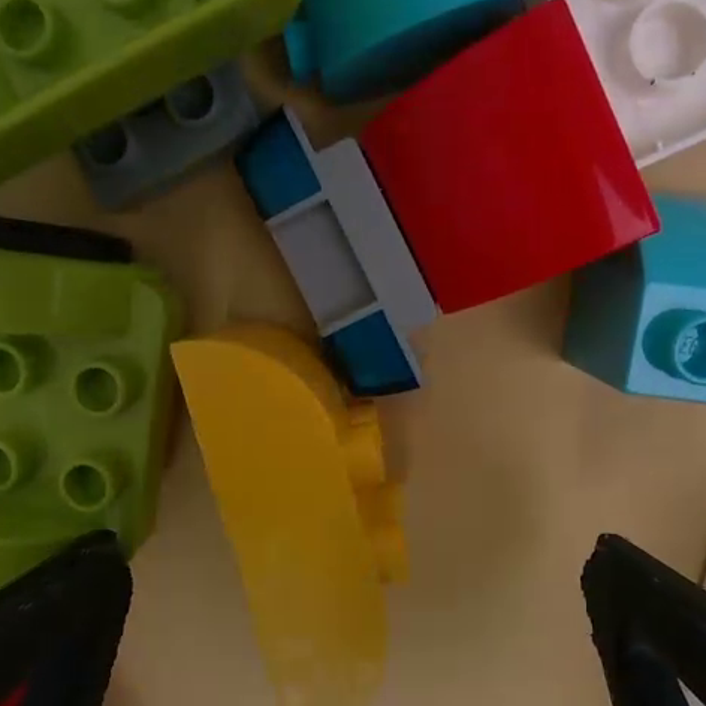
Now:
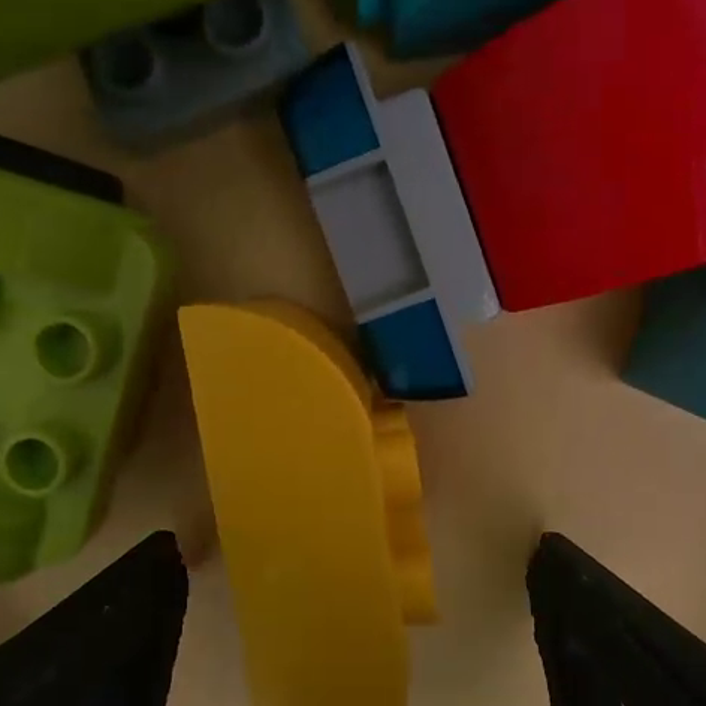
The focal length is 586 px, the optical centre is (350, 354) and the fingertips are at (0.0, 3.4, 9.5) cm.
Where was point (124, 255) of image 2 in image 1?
[134, 303]
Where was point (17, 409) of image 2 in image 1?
[67, 442]
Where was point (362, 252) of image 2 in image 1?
[320, 276]
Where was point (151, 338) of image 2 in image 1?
[166, 368]
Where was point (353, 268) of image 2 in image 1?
[314, 291]
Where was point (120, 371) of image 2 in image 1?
[146, 400]
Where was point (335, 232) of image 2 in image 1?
[296, 262]
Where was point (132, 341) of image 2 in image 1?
[152, 374]
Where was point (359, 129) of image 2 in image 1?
[303, 176]
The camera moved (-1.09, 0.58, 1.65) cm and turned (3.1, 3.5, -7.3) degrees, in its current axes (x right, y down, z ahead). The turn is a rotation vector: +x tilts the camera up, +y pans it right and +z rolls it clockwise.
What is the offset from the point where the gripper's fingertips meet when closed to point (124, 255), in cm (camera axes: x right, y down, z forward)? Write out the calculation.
Match in image 1: (134, 303)
Lens distortion: small
With the camera's turn undone = (134, 303) rotated by (-3.1, -3.5, 7.3) degrees = (100, 304)
Parallax in y = 304 − 255 = 49 px
Pixels from centre = 304 − 354 = -50 px
Depth = (focal length × move down − pixels from centre × move ahead) ÷ parallax = (586 × 0.58 − (-50) × 1.65) ÷ 49 = (339.88 − (-82.5)) ÷ 49 = 422.38 ÷ 49 = 8.6 cm
Right of the camera = (x − centre x) × depth ÷ focal length = (124 − 350) × 8.6 ÷ 586 = -3.3 cm
Down from the camera = (y − centre y) × depth ÷ focal length = (255 − 354) × 8.6 ÷ 586 = -1.5 cm
Offset = (right, down, depth) − fingertips = (-3.3, -1.5, 8.6) − (0.0, 3.4, 9.5) = (-3.3, -4.9, -0.9) cm
Between the fingers? no
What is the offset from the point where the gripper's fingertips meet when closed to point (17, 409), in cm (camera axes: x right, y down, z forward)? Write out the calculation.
Match in image 1: (67, 442)
Lens distortion: small
With the camera's turn undone = (67, 442) rotated by (-3.1, -3.5, 7.3) degrees = (8, 437)
Parallax in y = 437 − 409 = 28 px
Pixels from centre = 437 − 354 = 83 px
Depth = (focal length × move down − pixels from centre × move ahead) ÷ parallax = (586 × 0.58 − 83 × 1.65) ÷ 28 = (339.88 − 136.95) ÷ 28 = 202.93 ÷ 28 = 7.2 cm
Right of the camera = (x − centre x) × depth ÷ focal length = (17 − 350) × 7.2 ÷ 586 = -4.1 cm
Down from the camera = (y − centre y) × depth ÷ focal length = (409 − 354) × 7.2 ÷ 586 = 0.7 cm
Offset = (right, down, depth) − fingertips = (-4.1, 0.7, 7.2) − (0.0, 3.4, 9.5) = (-4.1, -2.7, -2.3) cm
Between the fingers? no
